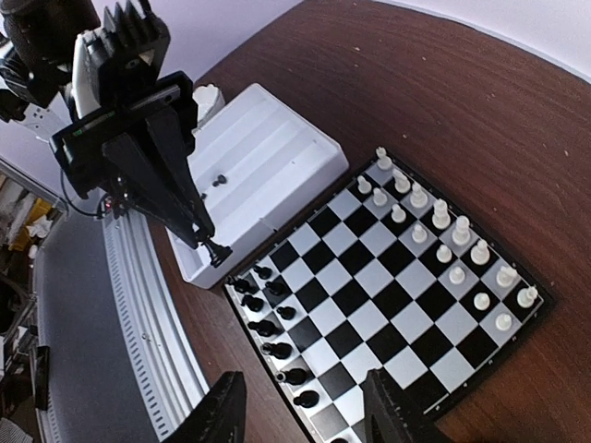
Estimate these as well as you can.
Taken left-right from the claw, the white divided plastic tray seen at x=278, y=161 is located 36 mm left.
Taken left-right from the claw, the black pawn seen at x=308, y=399 is located 7 mm right.
Taken left-right from the claw, the board seen at x=372, y=294 is located 72 mm right.
The board seen at x=372, y=294 lies ahead of the gripper tips, along the gripper axis, by 193 mm.
